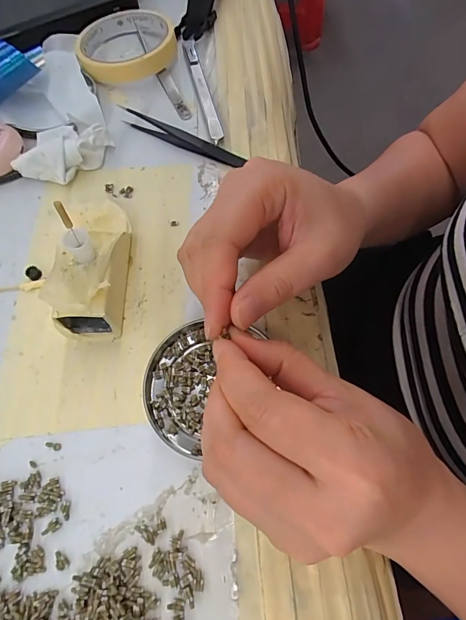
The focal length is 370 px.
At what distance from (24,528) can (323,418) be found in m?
0.164

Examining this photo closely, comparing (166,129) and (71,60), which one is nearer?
(166,129)

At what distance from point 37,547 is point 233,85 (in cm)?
35.1

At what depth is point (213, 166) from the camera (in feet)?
0.951

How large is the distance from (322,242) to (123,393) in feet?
0.459

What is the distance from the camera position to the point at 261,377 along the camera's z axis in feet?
0.462

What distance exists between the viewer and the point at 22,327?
236 millimetres

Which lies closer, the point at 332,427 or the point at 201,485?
the point at 332,427

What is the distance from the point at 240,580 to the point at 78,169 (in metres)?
0.288

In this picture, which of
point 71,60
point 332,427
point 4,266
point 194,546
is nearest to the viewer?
point 332,427

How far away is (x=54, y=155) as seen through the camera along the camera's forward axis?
27.1 cm

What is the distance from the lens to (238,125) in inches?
11.92

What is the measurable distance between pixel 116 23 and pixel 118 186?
0.197 metres

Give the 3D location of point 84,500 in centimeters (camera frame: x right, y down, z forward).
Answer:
(-7.8, 10.0, 19.5)

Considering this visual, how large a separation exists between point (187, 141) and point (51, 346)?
184 mm

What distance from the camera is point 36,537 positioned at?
186 millimetres

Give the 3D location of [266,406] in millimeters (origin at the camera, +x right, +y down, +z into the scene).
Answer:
(12, 34, 133)

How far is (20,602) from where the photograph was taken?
0.573ft

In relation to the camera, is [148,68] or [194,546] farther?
[148,68]

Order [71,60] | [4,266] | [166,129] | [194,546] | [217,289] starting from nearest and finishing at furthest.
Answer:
[217,289] < [194,546] < [4,266] < [166,129] < [71,60]

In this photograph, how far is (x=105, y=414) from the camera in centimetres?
21.3

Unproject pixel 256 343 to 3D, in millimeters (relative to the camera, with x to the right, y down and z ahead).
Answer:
(11, 15, 165)

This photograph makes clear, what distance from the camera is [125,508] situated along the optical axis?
0.193 meters
